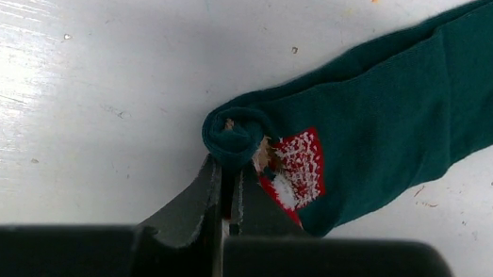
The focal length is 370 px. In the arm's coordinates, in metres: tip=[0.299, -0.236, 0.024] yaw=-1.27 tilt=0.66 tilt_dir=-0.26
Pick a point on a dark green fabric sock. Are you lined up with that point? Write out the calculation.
Dark green fabric sock: at (374, 124)
Where the gripper would land if lowered vertically: (221, 149)
Gap right in the picture ≈ 0.072 m
Gap up in the picture ≈ 0.007 m
Picture right, in the arm's axes = (cos(yaw), sin(yaw)) = (cos(-1.27), sin(-1.27)) = (0.296, -0.955)
Picture up, in the arm's axes = (-sin(yaw), cos(yaw)) = (0.955, 0.296)
Move = gap right × picture right + gap up × picture up = 0.072 × (0.296, -0.955) + 0.007 × (0.955, 0.296) = (0.028, -0.067) m
Goal = tip + move = (0.299, -0.236) + (0.028, -0.067) = (0.327, -0.303) m
Length of the move = √(0.028² + (-0.067)²) = 0.073 m
Lined up (within 0.02 m)? 0.073 ≥ 0.02, so no
